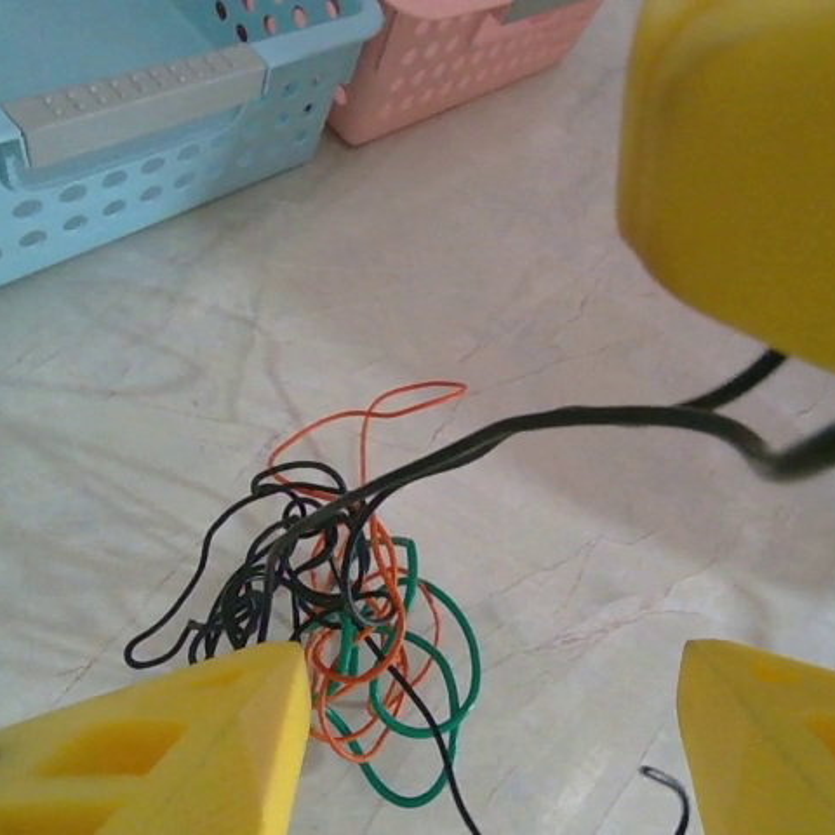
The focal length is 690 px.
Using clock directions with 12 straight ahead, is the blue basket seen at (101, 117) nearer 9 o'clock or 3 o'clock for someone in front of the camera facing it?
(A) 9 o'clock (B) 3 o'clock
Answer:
(B)
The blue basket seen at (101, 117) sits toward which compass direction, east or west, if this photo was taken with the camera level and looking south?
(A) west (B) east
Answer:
(B)
